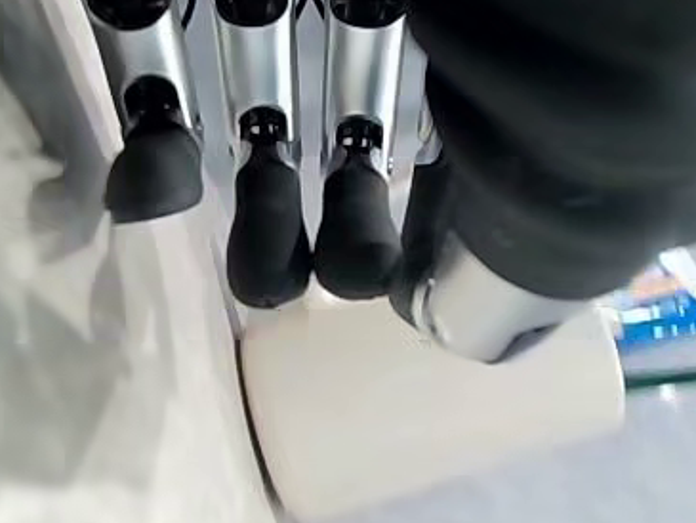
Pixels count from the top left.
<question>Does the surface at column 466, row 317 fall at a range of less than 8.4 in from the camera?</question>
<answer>yes</answer>
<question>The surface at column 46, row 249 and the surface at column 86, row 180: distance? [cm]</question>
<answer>Roughly 2.7 cm in a straight line.</answer>
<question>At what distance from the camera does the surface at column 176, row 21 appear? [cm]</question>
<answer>It's 12.2 cm away.</answer>
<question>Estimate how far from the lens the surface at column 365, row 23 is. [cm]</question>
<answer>Around 12.7 cm.</answer>
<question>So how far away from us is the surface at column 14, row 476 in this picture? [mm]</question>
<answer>The camera is 67 mm from the surface at column 14, row 476.</answer>
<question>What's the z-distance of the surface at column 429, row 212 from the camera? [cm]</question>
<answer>Estimated at 11.2 cm.</answer>
